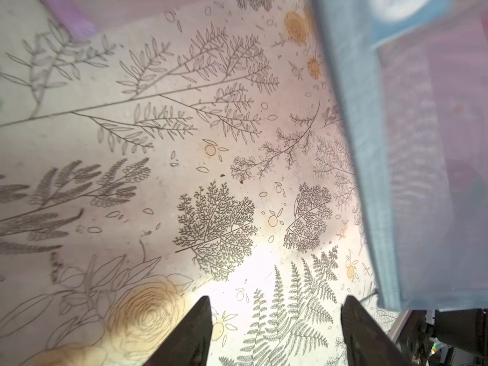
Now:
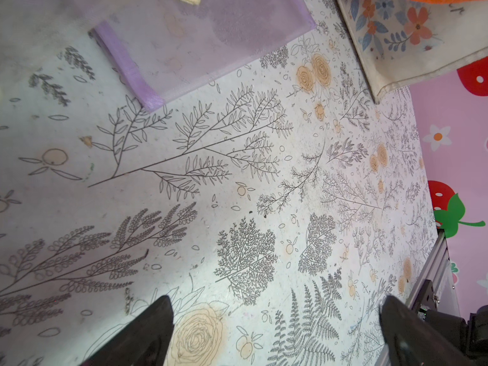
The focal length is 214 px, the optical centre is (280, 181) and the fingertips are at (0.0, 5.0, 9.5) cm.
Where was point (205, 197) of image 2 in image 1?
[161, 154]
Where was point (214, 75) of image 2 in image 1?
[173, 10]
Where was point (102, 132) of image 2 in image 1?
[14, 61]
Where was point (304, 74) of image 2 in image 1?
[295, 22]
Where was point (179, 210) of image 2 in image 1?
[125, 166]
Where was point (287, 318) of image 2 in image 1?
[269, 298]
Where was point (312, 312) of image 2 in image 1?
[301, 292]
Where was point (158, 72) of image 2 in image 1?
out of view
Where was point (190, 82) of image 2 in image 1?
[135, 9]
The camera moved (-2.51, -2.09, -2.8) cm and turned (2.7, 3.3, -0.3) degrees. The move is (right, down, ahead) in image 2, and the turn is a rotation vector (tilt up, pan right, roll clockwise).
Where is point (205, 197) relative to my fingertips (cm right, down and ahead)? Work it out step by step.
In image 1: (161, 154)
Lens distortion: small
Without the rotation = (161, 154) rotated by (-2.7, -3.3, 0.3) degrees = (145, 163)
Shift in x = 145 - 205 = -60 px
Pixels from centre = 145 - 280 = -135 px
Depth = (focal length * move right - pixels from centre * move ahead) / shift = (214 * (-2.51) - (-135) * (-2.8)) / (-60) = (-537.14 - 378) / (-60) = -915.14 / (-60) = 15.3 cm
Right of the camera = (x - centre x) * depth / focal length = (205 - 280) * 15.3 / 214 = -5.4 cm
Down from the camera = (y - centre y) * depth / focal length = (197 - 181) * 15.3 / 214 = 1.1 cm
Offset = (right, down, depth) - fingertips = (-5.4, 1.1, 15.3) - (0.0, 5.0, 9.5) = (-5.4, -3.9, 5.8) cm
Between the fingers? no
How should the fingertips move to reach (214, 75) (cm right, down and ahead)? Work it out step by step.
In image 1: (173, 10)
Lens distortion: small
Without the rotation = (173, 10) rotated by (-2.7, -3.3, 0.3) degrees = (162, 21)
Shift in y = 21 - 75 = -54 px
Pixels from centre = 21 - 181 = -160 px
Depth = (focal length * move down - pixels from centre * move ahead) / shift = (214 * (-2.09) - (-160) * (-2.8)) / (-54) = (-447.26 - 448) / (-54) = -895.26 / (-54) = 16.6 cm
Right of the camera: about -5.1 cm
Down from the camera: about -7.7 cm
Offset = (right, down, depth) - fingertips = (-5.1, -7.7, 16.6) - (0.0, 5.0, 9.5) = (-5.1, -12.7, 7.1) cm
Between the fingers? no
